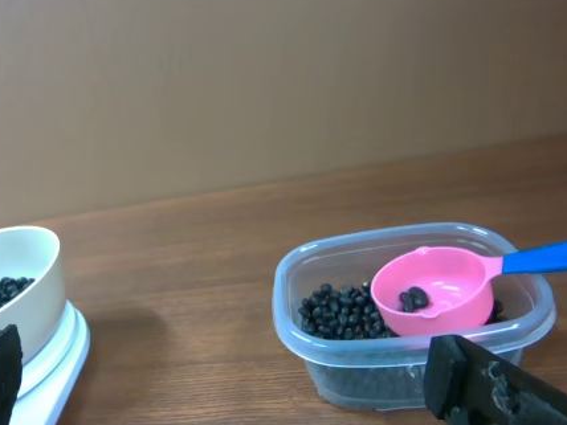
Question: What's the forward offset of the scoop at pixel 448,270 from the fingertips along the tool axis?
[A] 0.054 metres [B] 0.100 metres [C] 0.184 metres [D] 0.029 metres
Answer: C

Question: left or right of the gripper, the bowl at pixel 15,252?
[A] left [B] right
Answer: A

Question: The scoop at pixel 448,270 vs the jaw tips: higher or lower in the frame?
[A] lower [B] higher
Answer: B

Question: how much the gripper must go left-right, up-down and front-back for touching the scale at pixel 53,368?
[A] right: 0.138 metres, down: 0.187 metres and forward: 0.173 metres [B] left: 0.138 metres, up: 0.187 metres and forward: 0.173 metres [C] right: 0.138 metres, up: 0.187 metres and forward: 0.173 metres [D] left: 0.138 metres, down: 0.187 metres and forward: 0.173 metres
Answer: D

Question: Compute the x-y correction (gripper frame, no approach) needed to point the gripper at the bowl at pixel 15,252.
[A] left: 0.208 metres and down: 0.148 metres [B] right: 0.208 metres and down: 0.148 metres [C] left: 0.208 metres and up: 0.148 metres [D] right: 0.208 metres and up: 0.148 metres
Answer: A

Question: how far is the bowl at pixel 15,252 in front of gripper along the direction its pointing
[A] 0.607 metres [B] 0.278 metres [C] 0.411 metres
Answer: B

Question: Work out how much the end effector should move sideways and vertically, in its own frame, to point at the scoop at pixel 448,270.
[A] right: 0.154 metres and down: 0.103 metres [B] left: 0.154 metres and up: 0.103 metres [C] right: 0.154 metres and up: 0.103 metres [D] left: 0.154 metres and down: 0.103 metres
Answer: A

